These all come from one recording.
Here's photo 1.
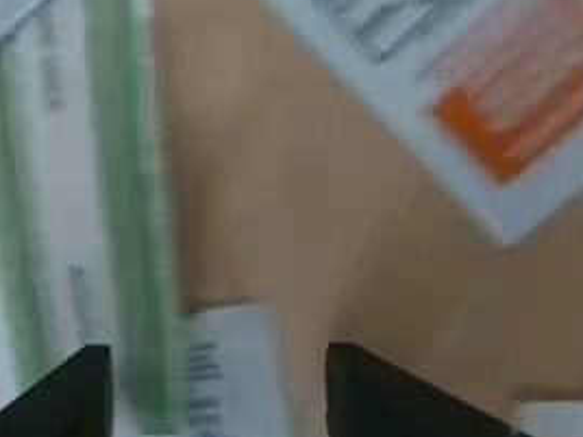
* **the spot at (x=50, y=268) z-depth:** 10.6 cm
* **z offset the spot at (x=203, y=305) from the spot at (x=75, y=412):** 3.2 cm
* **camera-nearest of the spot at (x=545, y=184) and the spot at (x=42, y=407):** The spot at (x=42, y=407)
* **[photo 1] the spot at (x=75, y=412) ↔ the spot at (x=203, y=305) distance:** 3.5 cm
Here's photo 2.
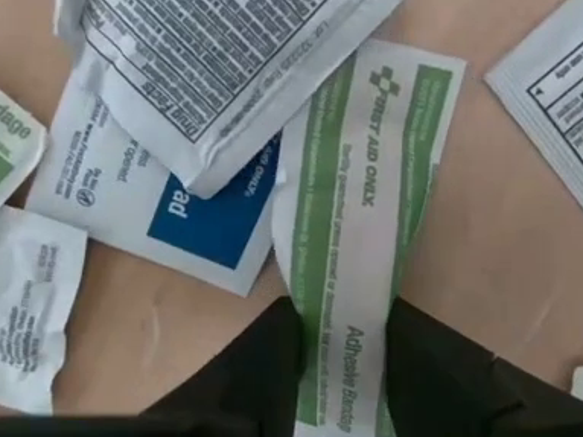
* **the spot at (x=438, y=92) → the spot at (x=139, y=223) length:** 6.5 cm
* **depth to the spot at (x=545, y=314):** 10.8 cm
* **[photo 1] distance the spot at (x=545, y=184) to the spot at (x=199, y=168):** 4.7 cm
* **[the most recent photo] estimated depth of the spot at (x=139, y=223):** 10.2 cm
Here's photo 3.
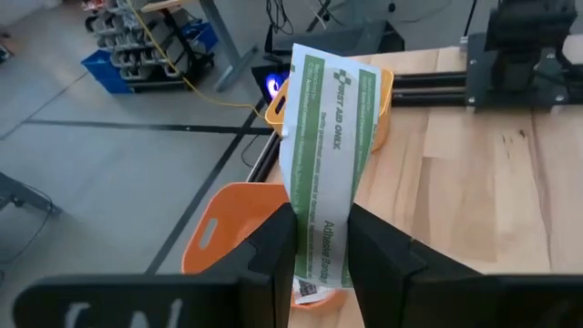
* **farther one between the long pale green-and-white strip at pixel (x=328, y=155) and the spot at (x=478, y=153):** The spot at (x=478, y=153)
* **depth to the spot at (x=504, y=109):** 45.3 cm
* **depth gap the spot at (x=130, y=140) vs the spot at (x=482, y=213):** 214.7 cm
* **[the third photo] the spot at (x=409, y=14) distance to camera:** 248.7 cm
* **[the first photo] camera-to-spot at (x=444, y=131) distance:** 10.0 cm
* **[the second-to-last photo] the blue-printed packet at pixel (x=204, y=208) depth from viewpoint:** 10.1 cm
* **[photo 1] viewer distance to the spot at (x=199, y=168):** 10.2 cm
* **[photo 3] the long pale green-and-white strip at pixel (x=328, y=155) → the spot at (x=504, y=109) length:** 48.6 cm
